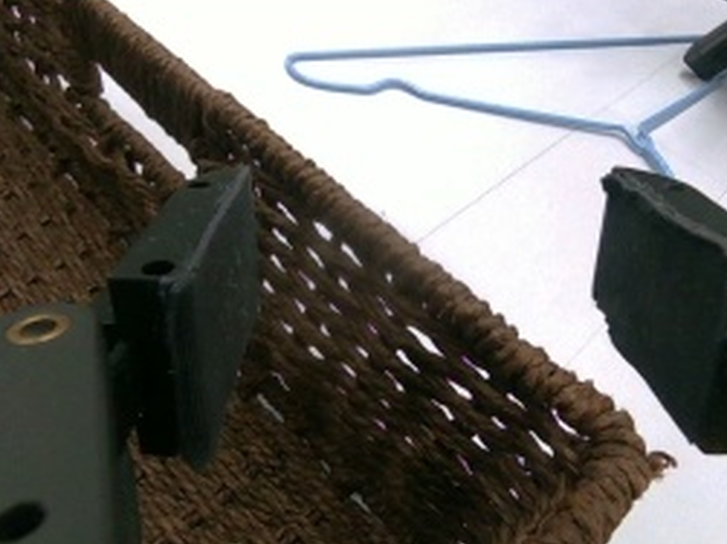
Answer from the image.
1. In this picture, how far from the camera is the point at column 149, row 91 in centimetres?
20.5 centimeters
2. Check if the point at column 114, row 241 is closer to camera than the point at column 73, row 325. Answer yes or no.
no
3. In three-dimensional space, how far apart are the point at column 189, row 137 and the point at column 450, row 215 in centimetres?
16.2 centimeters
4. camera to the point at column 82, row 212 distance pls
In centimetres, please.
29.1 centimeters
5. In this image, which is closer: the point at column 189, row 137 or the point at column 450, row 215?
the point at column 189, row 137
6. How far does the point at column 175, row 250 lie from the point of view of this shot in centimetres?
8.5 centimeters
